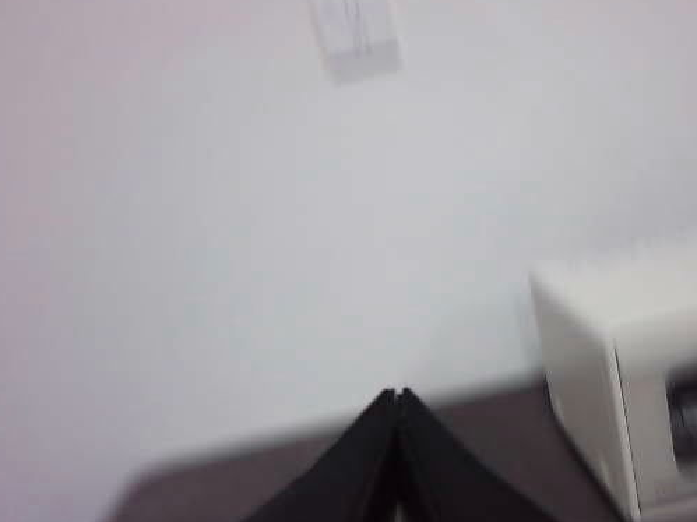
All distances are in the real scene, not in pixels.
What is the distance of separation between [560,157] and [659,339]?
1.314ft

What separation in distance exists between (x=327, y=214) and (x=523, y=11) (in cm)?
34.1

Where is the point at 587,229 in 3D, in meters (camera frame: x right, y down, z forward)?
(0.315, -0.042, 0.820)

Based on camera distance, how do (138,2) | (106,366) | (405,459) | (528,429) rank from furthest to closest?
(106,366) → (138,2) → (528,429) → (405,459)

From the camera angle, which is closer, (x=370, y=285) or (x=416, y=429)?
(x=416, y=429)

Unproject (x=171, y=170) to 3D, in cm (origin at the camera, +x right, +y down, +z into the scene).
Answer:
(-21.9, -11.1, 81.2)

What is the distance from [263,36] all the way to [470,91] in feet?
0.84

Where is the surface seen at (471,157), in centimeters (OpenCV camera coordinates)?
(15.6, -13.2, 79.9)

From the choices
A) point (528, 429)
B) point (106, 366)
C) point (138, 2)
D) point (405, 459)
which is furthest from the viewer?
point (106, 366)

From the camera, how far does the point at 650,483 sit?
486mm

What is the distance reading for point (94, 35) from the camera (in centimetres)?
78.3

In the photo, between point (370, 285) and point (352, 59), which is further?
point (370, 285)

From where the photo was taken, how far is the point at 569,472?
62.7 cm

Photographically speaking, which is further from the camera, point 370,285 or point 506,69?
point 370,285

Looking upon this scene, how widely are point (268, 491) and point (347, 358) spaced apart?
206 mm

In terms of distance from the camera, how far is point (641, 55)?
76.9cm

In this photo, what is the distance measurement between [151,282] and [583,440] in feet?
1.84

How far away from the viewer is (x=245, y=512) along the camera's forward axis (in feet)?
2.33

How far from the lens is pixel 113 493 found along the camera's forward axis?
91.5cm

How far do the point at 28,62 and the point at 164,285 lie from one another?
1.000 feet

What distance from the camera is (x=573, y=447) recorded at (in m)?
0.66

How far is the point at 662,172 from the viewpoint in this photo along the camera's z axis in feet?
2.63

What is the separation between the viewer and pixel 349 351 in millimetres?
862
